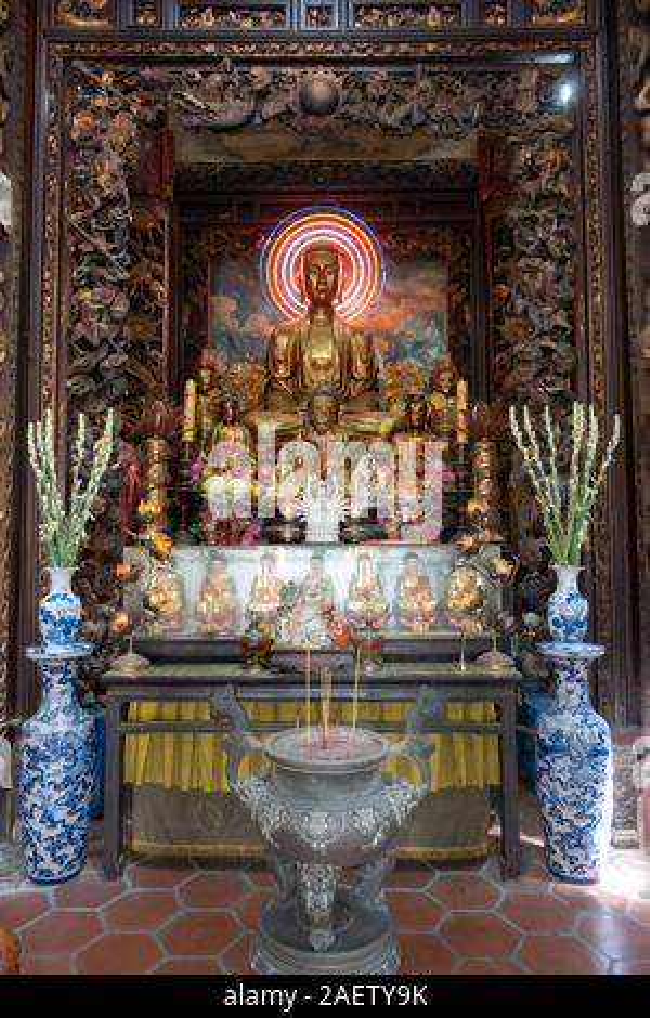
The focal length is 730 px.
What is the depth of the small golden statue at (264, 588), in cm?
340.4
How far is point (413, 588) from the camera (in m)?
3.480
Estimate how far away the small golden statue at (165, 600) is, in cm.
346.1
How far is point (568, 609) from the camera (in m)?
3.025
